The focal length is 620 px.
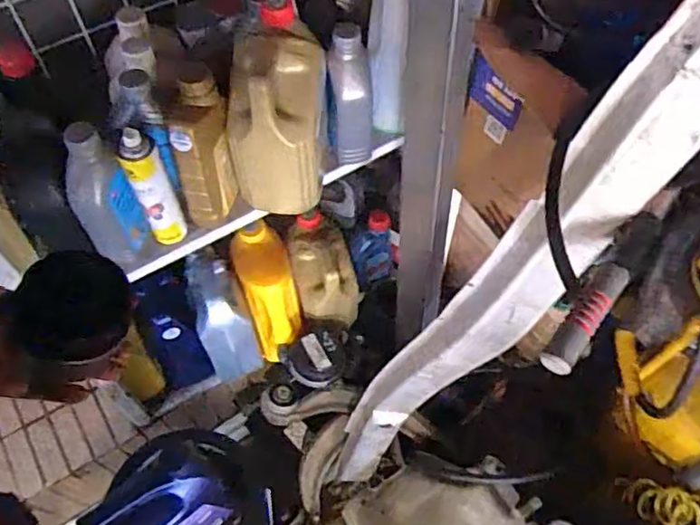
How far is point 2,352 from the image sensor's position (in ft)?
1.74

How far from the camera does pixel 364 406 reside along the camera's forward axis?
1.19 meters

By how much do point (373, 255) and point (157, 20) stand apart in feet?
2.16

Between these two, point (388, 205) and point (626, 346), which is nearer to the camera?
point (626, 346)

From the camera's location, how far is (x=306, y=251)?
1.26 meters

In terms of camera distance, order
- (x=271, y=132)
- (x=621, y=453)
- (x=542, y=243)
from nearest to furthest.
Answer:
(x=542, y=243)
(x=271, y=132)
(x=621, y=453)

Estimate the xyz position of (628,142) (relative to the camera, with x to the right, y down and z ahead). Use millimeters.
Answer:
(284, -123, 637)

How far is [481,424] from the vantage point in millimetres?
1403

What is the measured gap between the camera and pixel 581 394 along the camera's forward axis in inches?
53.36

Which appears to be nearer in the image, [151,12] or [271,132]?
[271,132]

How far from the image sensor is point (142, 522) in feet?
3.04

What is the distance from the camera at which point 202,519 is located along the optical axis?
1.06 m

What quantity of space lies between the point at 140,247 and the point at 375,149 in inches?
16.11

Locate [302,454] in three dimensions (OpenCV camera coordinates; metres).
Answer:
(-0.104, 0.419, 1.356)

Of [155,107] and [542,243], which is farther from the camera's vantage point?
[155,107]

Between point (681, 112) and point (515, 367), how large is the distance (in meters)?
0.90

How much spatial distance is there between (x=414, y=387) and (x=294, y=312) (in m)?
0.36

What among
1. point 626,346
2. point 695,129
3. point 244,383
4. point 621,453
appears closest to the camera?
point 695,129

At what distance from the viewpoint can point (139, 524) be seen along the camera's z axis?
92.4cm

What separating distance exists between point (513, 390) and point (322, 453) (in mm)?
453

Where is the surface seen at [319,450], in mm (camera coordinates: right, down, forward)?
(-65, 397, 1317)

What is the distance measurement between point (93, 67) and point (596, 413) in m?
1.17

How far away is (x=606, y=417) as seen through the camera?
1.32m
